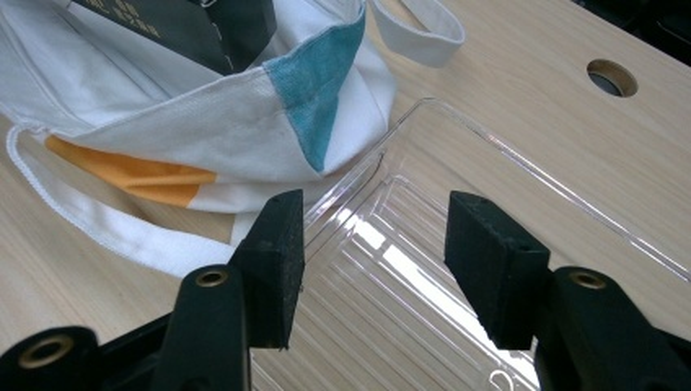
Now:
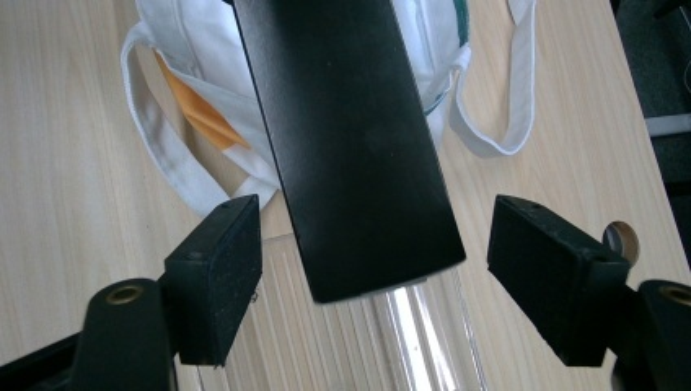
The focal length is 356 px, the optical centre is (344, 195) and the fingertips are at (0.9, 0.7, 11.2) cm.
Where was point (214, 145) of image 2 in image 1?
[175, 206]
